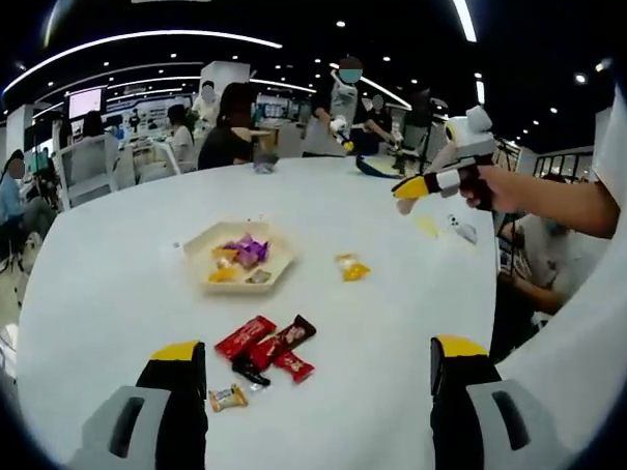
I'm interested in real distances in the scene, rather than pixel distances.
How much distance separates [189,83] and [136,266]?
645.3 centimetres

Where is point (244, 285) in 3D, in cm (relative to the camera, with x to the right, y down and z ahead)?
(-10.5, 7.6, 31.6)

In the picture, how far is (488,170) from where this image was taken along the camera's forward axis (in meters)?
0.232

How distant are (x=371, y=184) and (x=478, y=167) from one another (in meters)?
0.781

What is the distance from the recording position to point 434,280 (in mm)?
420

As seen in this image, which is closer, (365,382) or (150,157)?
(365,382)

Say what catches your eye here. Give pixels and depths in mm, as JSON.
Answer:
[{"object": "beige hexagonal tray", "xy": [272, 267], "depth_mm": 388}, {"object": "small tan sweet", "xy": [228, 398], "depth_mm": 177}, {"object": "yellow-wrapped sweet", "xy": [352, 266], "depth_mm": 407}, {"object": "yellow strip", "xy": [427, 226], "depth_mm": 668}]

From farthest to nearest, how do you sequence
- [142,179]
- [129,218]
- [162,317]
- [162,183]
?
[142,179]
[162,183]
[129,218]
[162,317]

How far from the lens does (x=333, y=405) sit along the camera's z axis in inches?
7.66

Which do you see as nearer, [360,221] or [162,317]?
[162,317]

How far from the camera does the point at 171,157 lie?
805 millimetres

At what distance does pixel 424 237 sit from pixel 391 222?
0.115 metres

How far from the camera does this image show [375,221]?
2.099 feet

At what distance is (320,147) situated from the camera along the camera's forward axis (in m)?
1.467

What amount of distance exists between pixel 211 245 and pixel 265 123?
16.451ft

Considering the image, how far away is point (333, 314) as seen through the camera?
0.320 m

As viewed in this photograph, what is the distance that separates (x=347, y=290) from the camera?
371 mm

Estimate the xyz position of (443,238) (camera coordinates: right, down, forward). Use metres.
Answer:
(0.409, 0.010, 0.609)
